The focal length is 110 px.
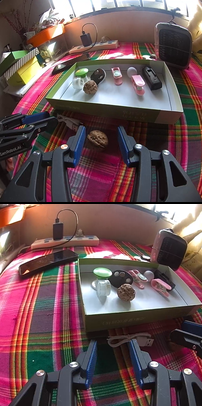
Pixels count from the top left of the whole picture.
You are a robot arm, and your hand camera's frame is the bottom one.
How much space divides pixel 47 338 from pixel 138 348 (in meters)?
0.112

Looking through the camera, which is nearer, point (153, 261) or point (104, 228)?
point (153, 261)

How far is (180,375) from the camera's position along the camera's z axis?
0.055 meters

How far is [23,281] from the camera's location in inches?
8.13

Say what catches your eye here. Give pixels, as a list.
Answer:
- coiled usb cable [141, 340]

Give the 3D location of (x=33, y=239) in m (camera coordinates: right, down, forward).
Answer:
(-0.343, -0.330, 0.425)

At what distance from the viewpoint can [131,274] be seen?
0.232 meters

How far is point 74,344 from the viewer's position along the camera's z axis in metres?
0.133

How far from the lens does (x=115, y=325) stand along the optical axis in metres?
0.145

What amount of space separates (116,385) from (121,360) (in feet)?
0.106

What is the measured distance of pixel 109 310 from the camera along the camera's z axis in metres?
0.173

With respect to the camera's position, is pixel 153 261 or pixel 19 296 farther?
pixel 153 261

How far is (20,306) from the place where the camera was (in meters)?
0.161

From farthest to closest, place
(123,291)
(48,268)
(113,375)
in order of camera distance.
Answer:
(48,268), (123,291), (113,375)

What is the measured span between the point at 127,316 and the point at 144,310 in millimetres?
22

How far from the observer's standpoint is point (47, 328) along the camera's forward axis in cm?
14.3

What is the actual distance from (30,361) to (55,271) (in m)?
0.192

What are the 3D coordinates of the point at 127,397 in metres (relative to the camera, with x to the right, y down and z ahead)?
(0.027, 0.101, 0.092)
